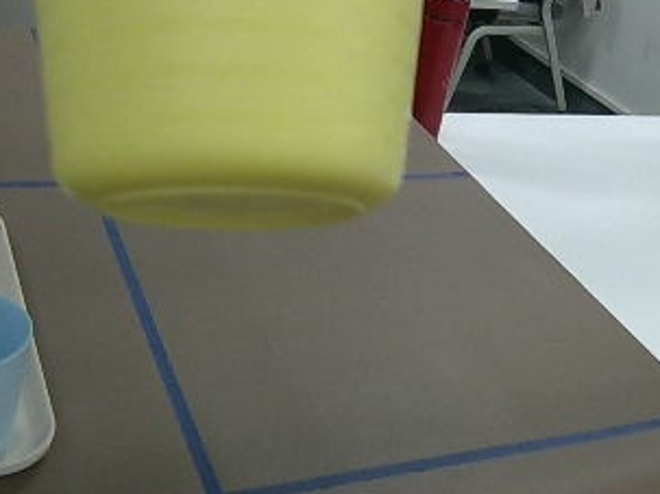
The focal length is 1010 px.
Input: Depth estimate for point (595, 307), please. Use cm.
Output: I'd say 88.3 cm.
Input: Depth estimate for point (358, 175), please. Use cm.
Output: I'd say 17.6 cm.
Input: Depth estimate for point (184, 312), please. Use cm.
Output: I'd say 77.3 cm.
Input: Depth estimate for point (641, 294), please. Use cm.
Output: I'd say 112.9 cm.
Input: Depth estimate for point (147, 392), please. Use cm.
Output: I'd say 68.7 cm.
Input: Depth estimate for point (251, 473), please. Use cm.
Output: I'd say 63.8 cm.
